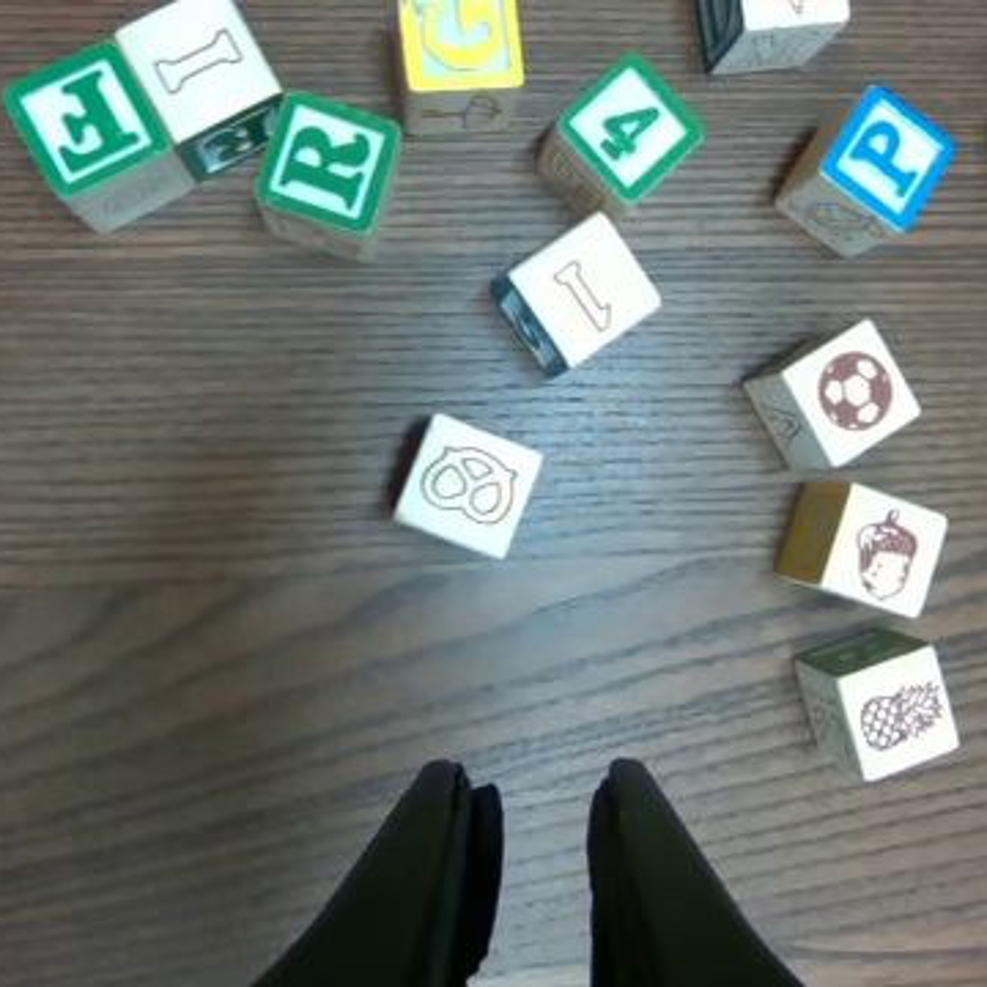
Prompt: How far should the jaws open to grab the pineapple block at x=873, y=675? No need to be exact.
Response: That'd be about 38 millimeters.

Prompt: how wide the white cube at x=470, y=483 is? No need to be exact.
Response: 30 millimeters

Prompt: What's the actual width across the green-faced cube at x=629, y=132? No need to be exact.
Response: That'd be about 38 millimeters.

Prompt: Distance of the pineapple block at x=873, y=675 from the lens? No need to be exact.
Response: I'd say 241 millimeters.

